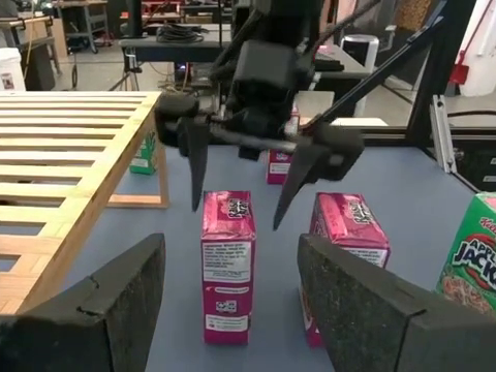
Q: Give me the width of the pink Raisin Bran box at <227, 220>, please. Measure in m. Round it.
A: 0.04 m.
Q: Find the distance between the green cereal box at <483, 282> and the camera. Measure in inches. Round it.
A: 11 in.
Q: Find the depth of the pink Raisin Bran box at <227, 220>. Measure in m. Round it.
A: 0.26 m.
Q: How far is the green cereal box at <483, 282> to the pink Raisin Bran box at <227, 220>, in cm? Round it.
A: 23 cm.
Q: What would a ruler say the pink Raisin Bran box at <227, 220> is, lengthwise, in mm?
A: 137 mm.
